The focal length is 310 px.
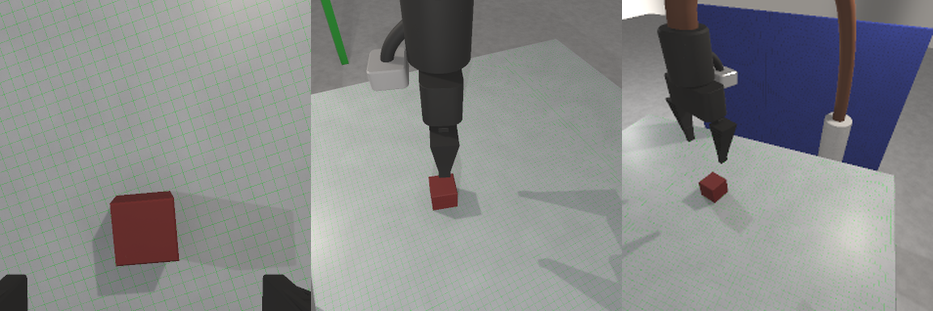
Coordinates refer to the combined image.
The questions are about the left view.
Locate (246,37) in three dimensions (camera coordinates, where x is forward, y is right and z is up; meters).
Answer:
(0.247, 0.069, 0.089)

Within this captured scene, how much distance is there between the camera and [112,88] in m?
0.24

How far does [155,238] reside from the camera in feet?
0.67

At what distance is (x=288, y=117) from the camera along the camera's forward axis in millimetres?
248

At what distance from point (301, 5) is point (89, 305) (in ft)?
0.93

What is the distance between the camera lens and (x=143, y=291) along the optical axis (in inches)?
9.70

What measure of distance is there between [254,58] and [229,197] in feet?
0.35

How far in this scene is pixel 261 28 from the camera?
0.25m

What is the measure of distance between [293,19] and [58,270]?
0.869ft

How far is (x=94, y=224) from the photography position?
245 mm

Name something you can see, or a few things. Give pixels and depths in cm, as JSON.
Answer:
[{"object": "block", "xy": [144, 228], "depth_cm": 20.4}]

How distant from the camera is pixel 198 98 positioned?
0.25 m

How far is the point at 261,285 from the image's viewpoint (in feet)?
0.81

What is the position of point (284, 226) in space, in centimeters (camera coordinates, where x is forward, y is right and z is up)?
(24.8, 10.2, -5.6)
